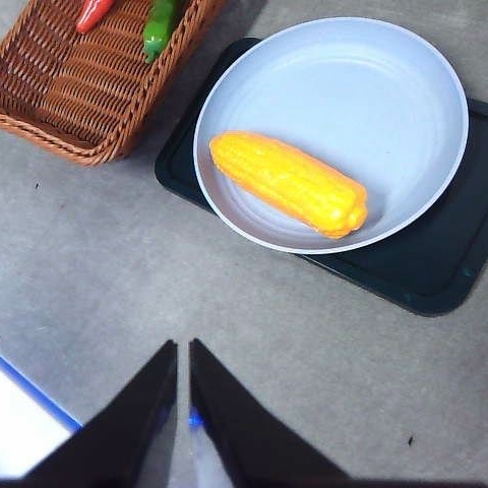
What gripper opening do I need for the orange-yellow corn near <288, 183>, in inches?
1.7 inches
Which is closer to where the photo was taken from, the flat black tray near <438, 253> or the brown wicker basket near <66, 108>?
the flat black tray
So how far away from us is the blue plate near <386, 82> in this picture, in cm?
36.6 centimeters
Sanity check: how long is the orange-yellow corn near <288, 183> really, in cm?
13.2 centimeters
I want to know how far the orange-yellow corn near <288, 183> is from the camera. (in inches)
12.7 inches
